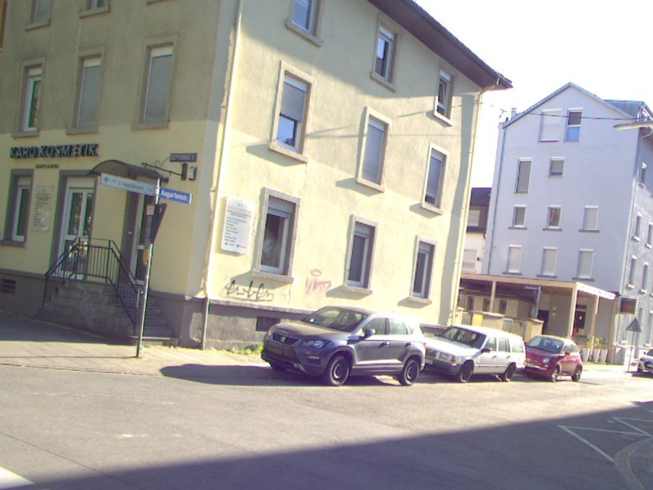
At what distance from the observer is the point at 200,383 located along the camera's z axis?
429 inches

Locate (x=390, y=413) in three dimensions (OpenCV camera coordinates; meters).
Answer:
(1.02, 2.57, 9.69)

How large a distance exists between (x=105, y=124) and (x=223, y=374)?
773cm

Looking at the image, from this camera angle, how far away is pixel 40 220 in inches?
708

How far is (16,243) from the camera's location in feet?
62.0

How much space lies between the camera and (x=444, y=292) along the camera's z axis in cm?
2186

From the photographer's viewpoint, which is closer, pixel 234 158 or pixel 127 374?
pixel 127 374

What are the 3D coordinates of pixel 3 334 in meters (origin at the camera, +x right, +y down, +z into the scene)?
(-6.17, 1.69, 12.65)

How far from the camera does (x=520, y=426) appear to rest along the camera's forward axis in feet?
33.0

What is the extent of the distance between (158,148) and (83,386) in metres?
7.56

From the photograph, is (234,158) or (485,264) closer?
(234,158)

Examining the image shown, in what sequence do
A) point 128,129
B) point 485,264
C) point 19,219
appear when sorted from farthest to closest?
1. point 485,264
2. point 19,219
3. point 128,129

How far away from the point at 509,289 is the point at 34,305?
27514mm

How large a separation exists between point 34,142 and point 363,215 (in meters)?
9.28

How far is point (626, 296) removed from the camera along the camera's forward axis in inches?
1407

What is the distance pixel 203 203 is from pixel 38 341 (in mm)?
4312

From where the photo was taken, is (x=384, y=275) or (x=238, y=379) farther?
(x=384, y=275)

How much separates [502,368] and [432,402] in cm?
730

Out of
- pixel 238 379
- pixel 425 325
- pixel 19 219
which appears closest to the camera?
pixel 238 379

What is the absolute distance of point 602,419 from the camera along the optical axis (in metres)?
12.5

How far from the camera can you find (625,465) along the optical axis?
8076 millimetres

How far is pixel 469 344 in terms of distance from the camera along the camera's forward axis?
693 inches

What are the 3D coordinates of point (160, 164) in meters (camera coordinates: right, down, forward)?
(-3.79, -1.76, 15.26)
